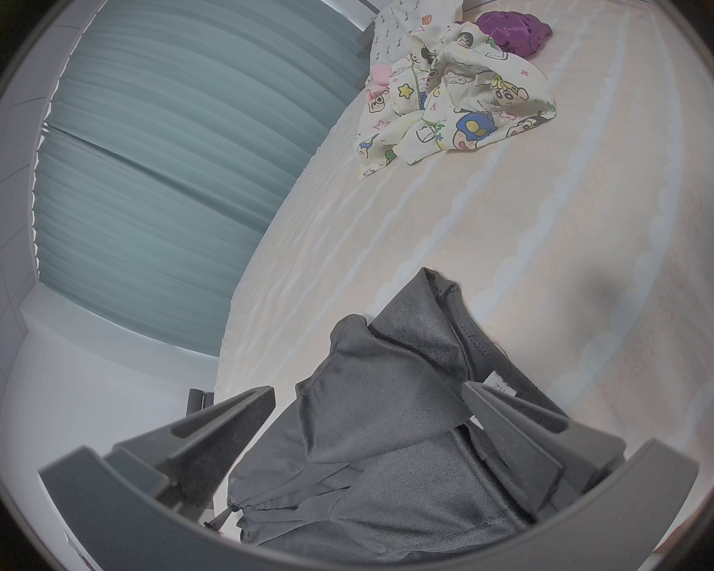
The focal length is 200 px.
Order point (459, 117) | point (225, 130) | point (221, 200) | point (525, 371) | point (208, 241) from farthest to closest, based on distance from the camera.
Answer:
1. point (208, 241)
2. point (221, 200)
3. point (225, 130)
4. point (459, 117)
5. point (525, 371)

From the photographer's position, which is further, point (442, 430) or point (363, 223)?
point (363, 223)

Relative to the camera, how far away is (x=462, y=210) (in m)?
0.17

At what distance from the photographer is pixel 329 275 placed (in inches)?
12.11

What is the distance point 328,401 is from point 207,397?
245.8 cm

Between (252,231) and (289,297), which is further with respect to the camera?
(252,231)

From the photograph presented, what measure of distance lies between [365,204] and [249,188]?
137.1 centimetres

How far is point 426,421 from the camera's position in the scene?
109 millimetres

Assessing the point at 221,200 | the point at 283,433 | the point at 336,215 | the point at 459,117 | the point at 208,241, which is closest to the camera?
the point at 459,117

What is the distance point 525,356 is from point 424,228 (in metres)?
0.14

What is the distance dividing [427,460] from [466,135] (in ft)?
0.91

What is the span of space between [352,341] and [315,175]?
0.71m

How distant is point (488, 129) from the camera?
5.96 inches

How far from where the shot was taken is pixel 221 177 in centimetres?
116.8

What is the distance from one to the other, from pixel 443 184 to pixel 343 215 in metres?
0.20

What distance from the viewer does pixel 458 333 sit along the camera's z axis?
13.1 cm

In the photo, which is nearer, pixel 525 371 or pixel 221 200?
pixel 525 371

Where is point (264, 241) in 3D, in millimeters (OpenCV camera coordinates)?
(-504, -237, 1050)

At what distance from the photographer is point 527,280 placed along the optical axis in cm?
10.9

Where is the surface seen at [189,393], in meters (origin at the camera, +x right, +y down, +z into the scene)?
(-1.745, 1.117, 1.615)

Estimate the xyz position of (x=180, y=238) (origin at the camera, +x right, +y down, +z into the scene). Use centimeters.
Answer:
(-140.6, -37.0, 130.2)

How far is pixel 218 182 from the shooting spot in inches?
46.42

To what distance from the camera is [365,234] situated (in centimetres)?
27.2
